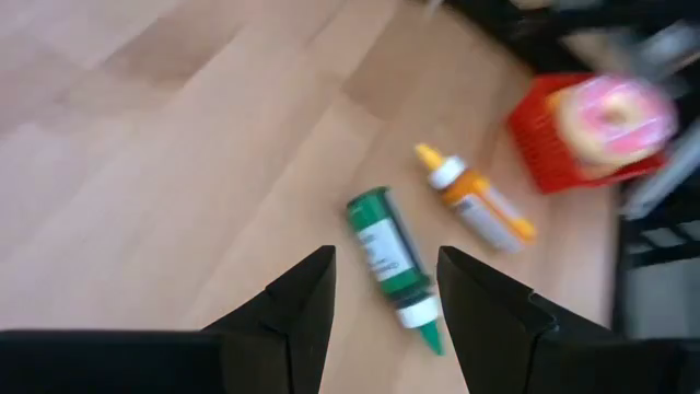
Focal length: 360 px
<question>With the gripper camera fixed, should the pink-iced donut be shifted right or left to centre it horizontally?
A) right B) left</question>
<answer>B) left</answer>
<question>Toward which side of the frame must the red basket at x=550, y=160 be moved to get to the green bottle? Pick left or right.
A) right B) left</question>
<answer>B) left</answer>
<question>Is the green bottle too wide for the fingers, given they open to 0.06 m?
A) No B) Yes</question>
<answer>A) No</answer>
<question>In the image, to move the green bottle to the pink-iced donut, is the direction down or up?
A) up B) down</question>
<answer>A) up</answer>
